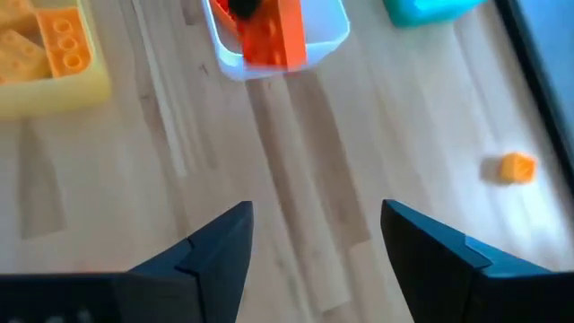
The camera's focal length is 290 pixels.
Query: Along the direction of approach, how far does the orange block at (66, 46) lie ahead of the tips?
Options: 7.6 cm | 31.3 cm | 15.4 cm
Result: 15.4 cm
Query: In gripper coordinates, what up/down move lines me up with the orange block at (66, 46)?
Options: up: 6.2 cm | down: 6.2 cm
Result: up: 6.2 cm
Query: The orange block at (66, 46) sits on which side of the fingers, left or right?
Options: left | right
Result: left
